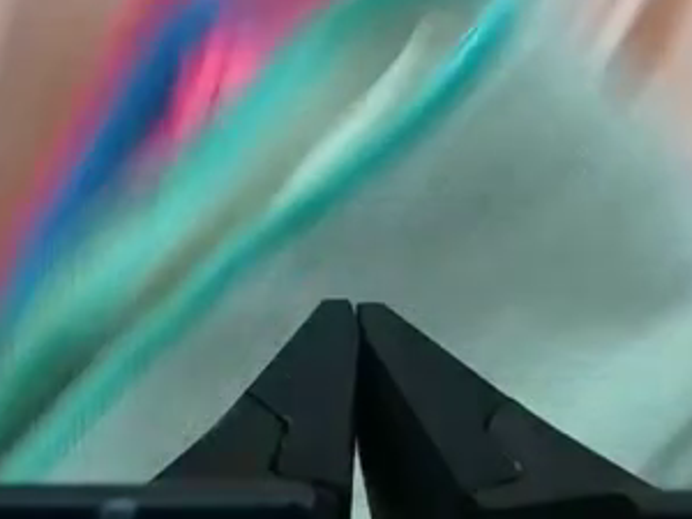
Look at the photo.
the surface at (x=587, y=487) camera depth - 6.0cm
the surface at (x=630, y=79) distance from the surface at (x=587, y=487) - 20.5cm
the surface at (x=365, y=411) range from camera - 9.0cm
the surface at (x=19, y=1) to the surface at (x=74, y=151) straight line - 3.9cm
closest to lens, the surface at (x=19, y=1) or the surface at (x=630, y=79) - the surface at (x=19, y=1)
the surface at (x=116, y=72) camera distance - 18.7cm
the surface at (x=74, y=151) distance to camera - 18.9cm
